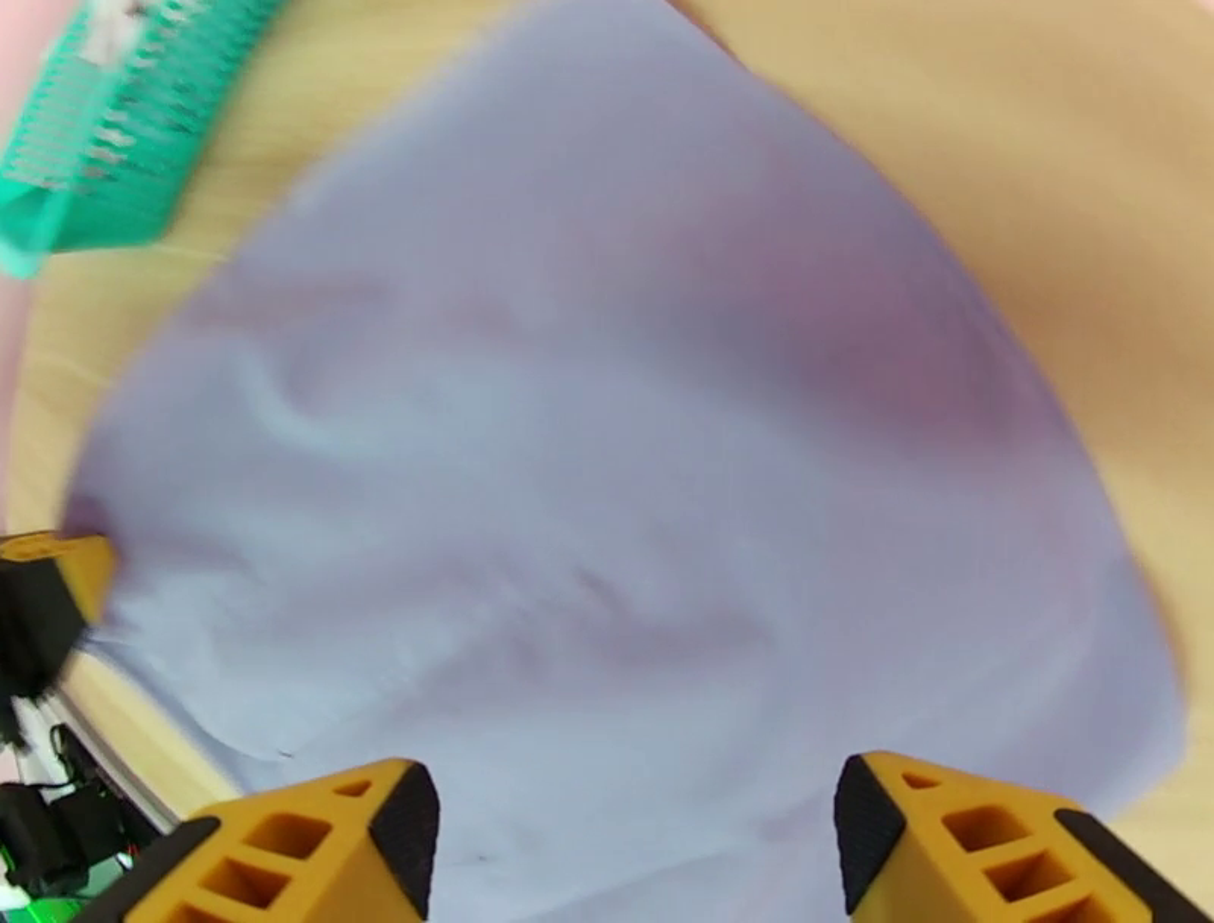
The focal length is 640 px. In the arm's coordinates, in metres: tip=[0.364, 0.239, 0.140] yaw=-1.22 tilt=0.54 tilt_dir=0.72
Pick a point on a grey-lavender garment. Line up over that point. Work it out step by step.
Grey-lavender garment: at (597, 463)
Where the gripper would land: (716, 627)
Offset right in the picture ≈ -0.041 m
Offset up in the picture ≈ 0.057 m
Picture right, in the arm's axes = (cos(yaw), sin(yaw)) = (cos(-1.22), sin(-1.22)) = (0.344, -0.939)
Picture up, in the arm's axes = (-sin(yaw), cos(yaw)) = (0.939, 0.344)
Move = offset right × picture right + offset up × picture up = -0.041 × (0.344, -0.939) + 0.057 × (0.939, 0.344) = (0.039, 0.058) m
Target = tip + move = (0.364, 0.239) + (0.039, 0.058) = (0.403, 0.297) m
Length of the move = √(0.039² + 0.058²) = 0.070 m
Already lined up (within 0.02 m)? 0.070 ≥ 0.02, so no
